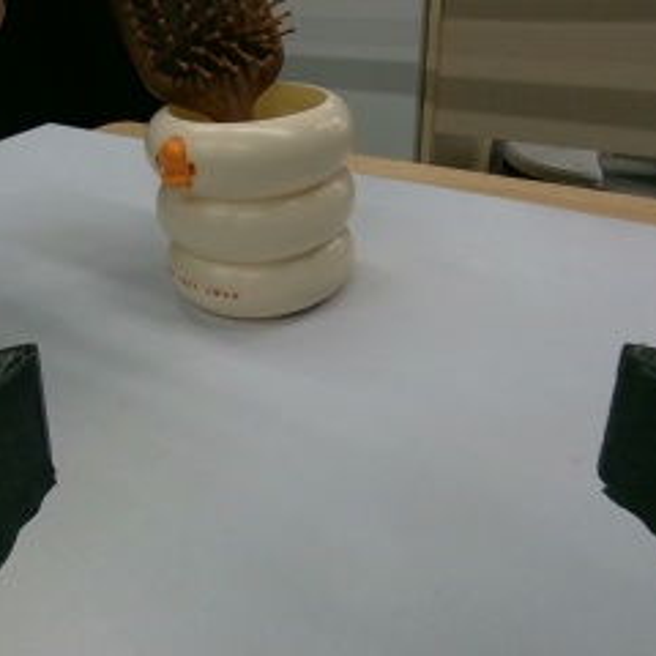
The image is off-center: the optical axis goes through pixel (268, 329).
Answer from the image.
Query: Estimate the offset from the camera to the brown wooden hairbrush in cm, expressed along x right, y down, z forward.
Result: -3.1, -13.5, 28.1
